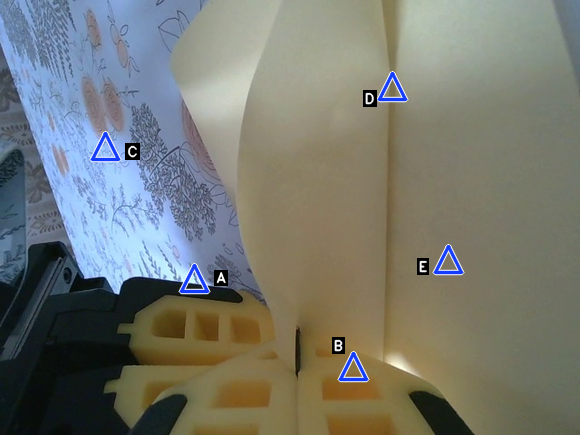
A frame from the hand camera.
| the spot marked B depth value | 2.8 inches |
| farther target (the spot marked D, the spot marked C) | the spot marked C |
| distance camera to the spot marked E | 2.9 inches |
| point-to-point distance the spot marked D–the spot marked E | 1.5 inches |
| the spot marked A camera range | 7.4 inches |
